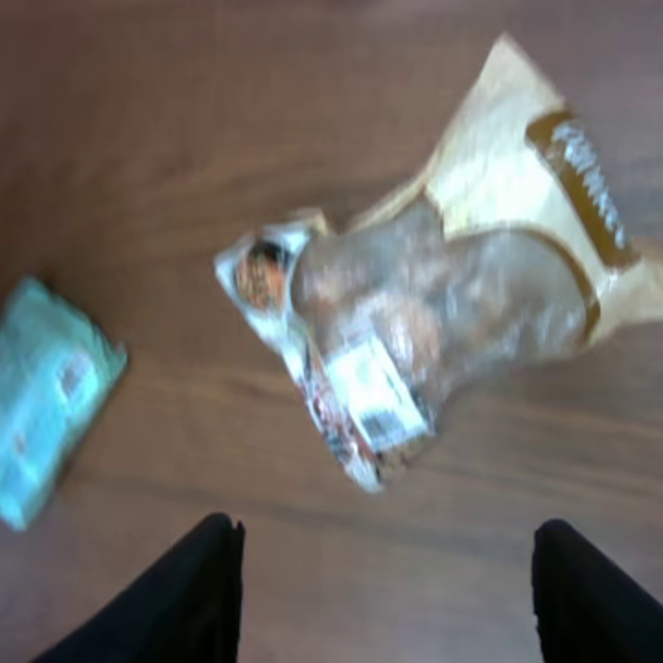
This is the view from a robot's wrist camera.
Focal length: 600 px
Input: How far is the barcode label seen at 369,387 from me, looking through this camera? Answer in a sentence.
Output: In camera coordinates, the barcode label seen at 369,387 has a depth of 28.0 centimetres.
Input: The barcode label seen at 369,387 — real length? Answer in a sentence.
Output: The longest side of the barcode label seen at 369,387 is approximately 5.1 centimetres.
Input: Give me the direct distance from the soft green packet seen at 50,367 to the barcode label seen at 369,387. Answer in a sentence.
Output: A straight line from the soft green packet seen at 50,367 to the barcode label seen at 369,387 would be 20.1 centimetres long.
